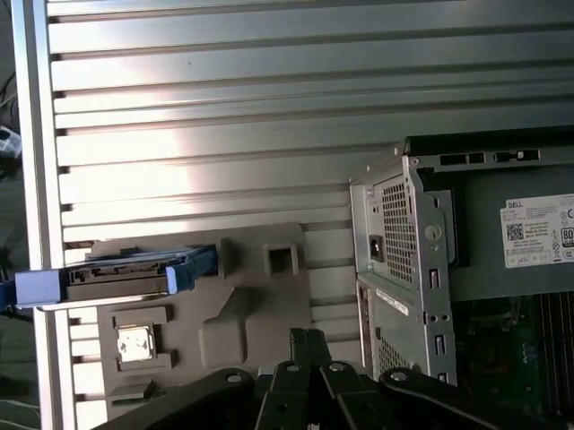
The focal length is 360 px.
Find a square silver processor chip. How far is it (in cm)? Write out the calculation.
Pixel: (134, 339)
Edge pixels: (117, 345), (152, 342)
Span in the image = √((152 - 117)² + (345 - 342)²) = 35 px
Actual span ≈ 3.4 cm
Depth = focal length × actual span / span in the image = 360 × 3.4 / 35 = 35.0 cm
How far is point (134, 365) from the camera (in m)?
0.352
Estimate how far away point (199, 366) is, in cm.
36.3
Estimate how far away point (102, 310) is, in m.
0.361
